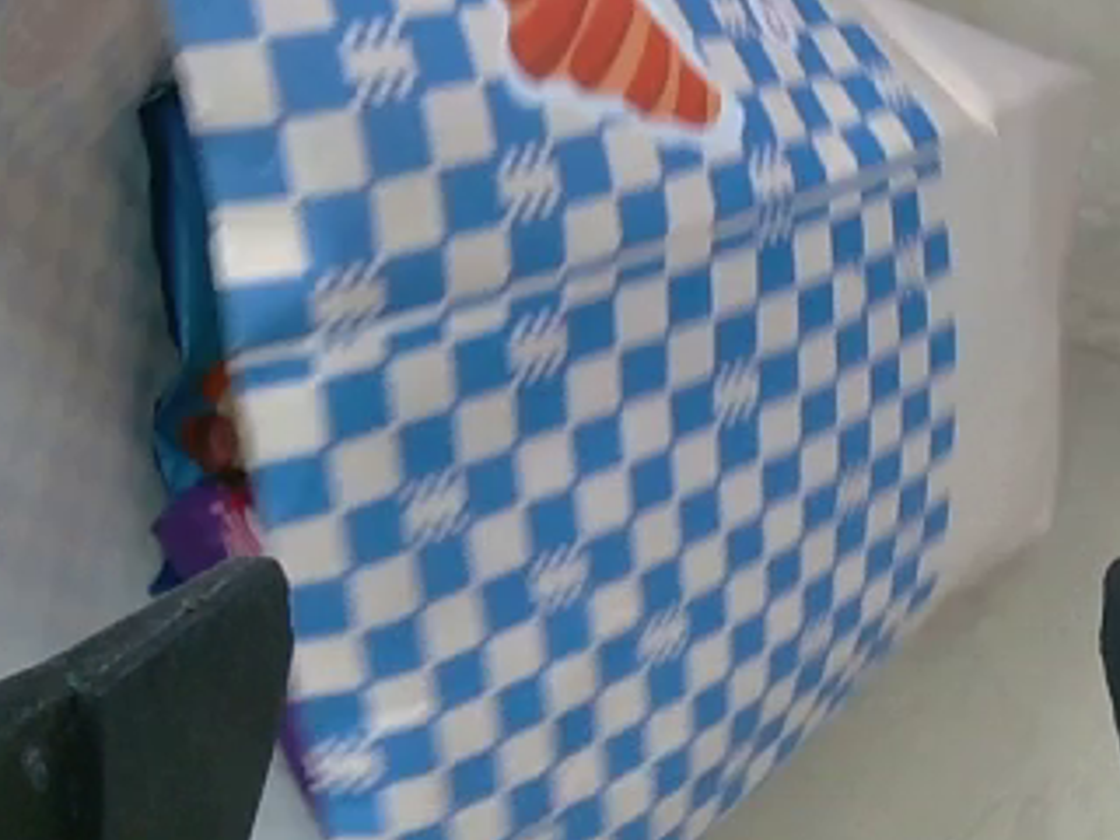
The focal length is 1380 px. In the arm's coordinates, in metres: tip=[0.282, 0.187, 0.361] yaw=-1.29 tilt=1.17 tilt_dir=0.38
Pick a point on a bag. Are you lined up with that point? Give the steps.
Bag: at (673, 495)
Going straight down, the gripper lands at: (922, 737)
Error right in the picture ≈ -0.029 m
Error up in the picture ≈ 0.036 m
Picture right, in the arm's axes = (cos(yaw), sin(yaw)) = (cos(-1.29), sin(-1.29)) = (0.277, -0.961)
Picture up, in the arm's axes = (-sin(yaw), cos(yaw)) = (0.961, 0.277)
Move = error right × picture right + error up × picture up = -0.029 × (0.277, -0.961) + 0.036 × (0.961, 0.277) = (0.027, 0.038) m
New position = tip + move = (0.282, 0.187) + (0.027, 0.038) = (0.309, 0.225) m
Length of the move = √(0.027² + 0.038²) = 0.047 m
Lined up (within 0.02 m)? 0.047 ≥ 0.02, so no
